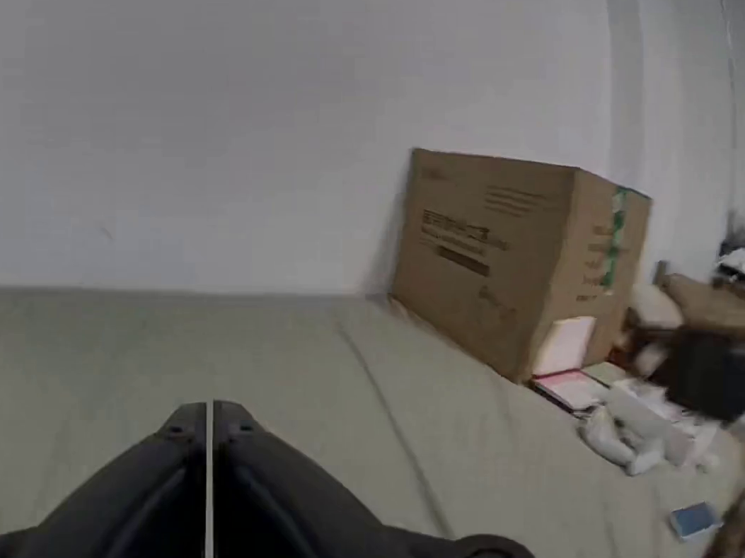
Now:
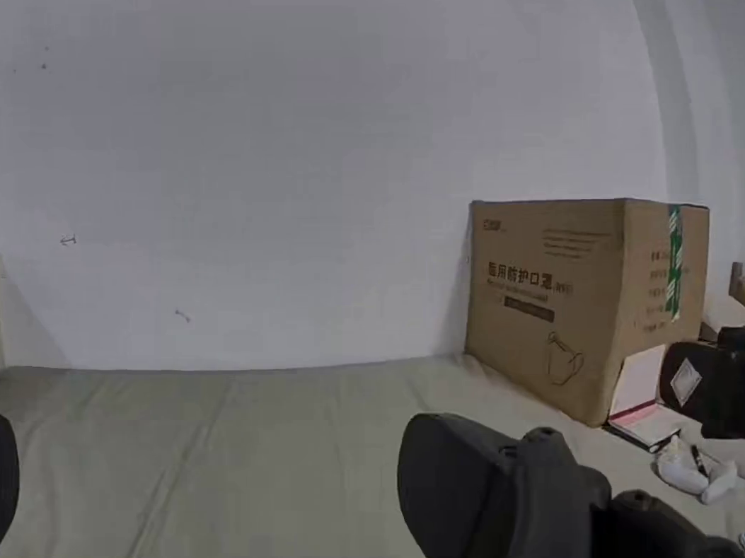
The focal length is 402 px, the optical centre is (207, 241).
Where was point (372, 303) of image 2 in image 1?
[302, 237]
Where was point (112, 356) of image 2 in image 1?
[28, 274]
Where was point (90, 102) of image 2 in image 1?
[25, 0]
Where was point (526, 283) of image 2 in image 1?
[462, 234]
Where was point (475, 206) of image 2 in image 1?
[416, 153]
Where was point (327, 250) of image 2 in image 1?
[261, 177]
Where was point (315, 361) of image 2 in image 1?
[240, 290]
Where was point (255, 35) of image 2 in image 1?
out of view
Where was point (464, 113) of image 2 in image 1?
[417, 60]
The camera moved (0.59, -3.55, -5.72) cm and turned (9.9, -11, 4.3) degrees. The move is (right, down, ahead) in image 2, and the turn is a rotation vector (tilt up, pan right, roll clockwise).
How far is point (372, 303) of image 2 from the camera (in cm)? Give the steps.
In image 1: (302, 237)
Lens distortion: too large to triangulate
Estimated depth ≈ 114.4 cm
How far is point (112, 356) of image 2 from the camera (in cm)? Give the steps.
In image 1: (28, 274)
Lens distortion: too large to triangulate
Estimated depth ≈ 115.6 cm
